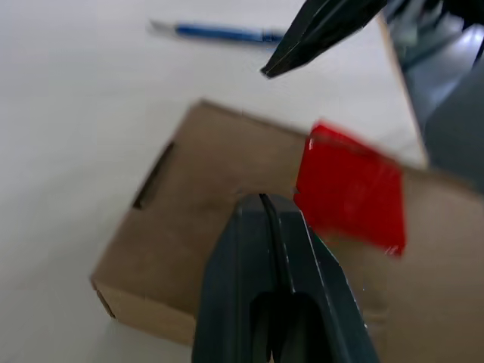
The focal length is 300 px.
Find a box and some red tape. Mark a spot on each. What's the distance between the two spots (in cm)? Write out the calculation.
Box: at (219, 170), depth ≈ 11.2 cm
Red tape: at (349, 189), depth ≈ 10.6 cm
Gap in the image plane ≈ 4.7 cm
Depth gap = 11.2 - 10.6 = 0.6 cm
Total distance = √(gap in the image plane² + depth gap²) = √(4.7² + 0.6²) = 4.7 cm
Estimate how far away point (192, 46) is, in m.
0.238
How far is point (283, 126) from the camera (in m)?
0.125
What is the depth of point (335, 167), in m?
0.112
